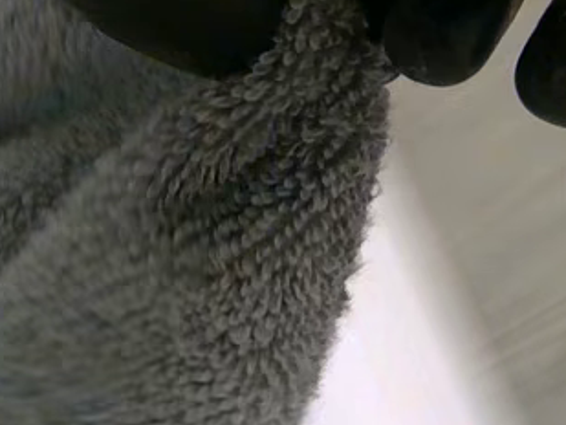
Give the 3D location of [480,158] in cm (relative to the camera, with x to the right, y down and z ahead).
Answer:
(19.4, -5.3, 69.4)

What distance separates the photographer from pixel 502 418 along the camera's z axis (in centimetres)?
63.7

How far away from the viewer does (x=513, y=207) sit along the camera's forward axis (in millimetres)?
663

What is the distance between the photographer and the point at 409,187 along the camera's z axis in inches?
29.23

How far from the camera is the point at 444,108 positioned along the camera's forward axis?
28.69 inches

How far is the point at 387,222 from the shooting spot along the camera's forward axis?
2.289 feet

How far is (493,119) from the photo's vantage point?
0.690 metres

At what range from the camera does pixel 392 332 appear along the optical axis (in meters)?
0.602

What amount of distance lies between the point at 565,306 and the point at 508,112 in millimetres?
190

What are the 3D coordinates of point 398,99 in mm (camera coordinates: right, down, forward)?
(125, -122, 767)

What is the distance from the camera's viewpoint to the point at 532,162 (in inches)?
25.88

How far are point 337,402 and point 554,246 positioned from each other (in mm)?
259

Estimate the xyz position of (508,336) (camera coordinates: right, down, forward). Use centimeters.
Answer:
(20.4, 11.1, 65.1)

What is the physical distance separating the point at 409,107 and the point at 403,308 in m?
0.233

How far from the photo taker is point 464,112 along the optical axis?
0.713 m
